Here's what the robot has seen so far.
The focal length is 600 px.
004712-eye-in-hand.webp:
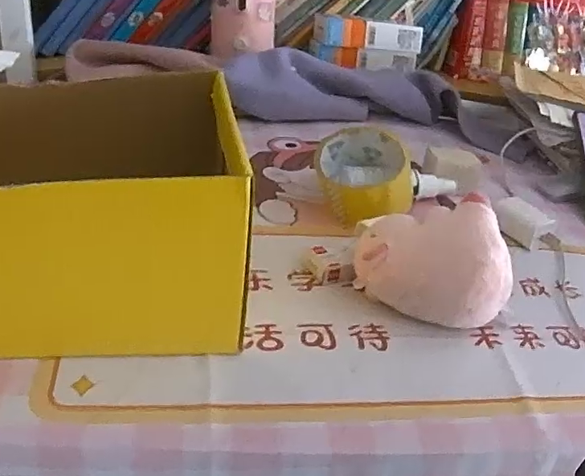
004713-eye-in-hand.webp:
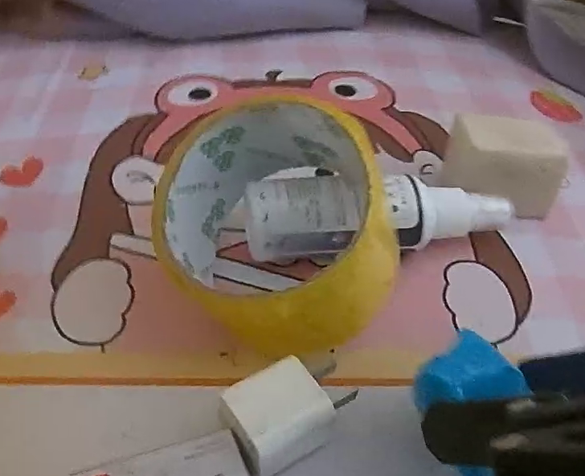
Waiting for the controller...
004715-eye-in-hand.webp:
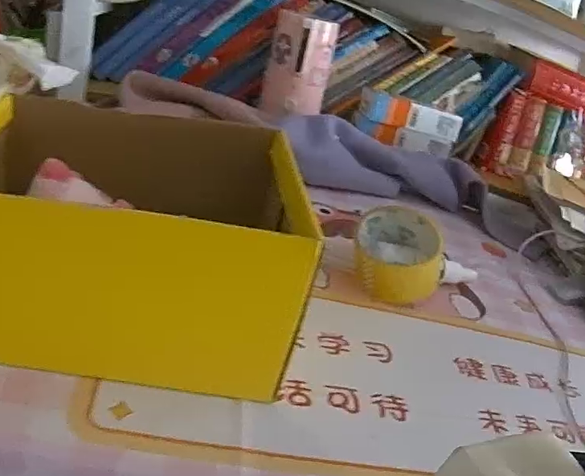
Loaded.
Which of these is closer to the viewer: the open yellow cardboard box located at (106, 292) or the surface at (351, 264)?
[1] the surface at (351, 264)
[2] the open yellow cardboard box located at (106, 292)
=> [2]
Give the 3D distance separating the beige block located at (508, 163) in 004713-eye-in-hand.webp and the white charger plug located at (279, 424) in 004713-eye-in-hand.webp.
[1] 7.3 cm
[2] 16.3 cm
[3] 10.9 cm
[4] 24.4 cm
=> [2]
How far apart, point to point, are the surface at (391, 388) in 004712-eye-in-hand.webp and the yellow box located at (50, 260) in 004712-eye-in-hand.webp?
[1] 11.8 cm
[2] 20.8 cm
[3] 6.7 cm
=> [2]
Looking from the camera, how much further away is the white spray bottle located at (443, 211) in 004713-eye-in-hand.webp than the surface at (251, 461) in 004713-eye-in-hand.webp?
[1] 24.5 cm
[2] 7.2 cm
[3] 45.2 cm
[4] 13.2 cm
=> [2]
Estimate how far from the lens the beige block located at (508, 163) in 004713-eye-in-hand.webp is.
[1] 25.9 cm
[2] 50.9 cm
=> [1]
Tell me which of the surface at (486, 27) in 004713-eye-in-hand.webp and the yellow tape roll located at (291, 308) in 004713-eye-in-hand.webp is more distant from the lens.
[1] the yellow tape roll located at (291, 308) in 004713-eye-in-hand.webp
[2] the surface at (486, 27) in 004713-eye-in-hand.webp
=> [2]
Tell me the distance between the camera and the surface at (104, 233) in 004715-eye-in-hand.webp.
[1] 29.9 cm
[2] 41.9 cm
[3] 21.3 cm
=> [1]
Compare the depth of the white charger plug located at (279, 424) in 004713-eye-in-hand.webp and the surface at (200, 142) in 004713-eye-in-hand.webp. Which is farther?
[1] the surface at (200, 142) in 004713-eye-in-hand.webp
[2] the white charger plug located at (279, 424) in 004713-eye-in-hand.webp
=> [1]
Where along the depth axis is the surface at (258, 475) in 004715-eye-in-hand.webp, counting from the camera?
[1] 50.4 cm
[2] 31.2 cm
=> [2]
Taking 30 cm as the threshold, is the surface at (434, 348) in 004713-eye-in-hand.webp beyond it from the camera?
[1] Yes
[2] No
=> [2]
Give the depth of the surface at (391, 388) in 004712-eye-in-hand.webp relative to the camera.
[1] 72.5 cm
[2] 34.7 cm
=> [2]
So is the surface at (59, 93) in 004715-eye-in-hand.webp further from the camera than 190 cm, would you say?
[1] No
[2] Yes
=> [1]
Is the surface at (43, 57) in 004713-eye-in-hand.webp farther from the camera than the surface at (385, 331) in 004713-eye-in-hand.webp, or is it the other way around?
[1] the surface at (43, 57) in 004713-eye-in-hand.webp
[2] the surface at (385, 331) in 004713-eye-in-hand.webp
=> [1]
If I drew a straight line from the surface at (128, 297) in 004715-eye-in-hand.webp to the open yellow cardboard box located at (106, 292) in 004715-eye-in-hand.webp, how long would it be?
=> 1.3 cm
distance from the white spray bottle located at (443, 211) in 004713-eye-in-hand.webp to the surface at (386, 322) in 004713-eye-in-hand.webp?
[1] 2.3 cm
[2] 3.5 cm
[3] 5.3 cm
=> [3]
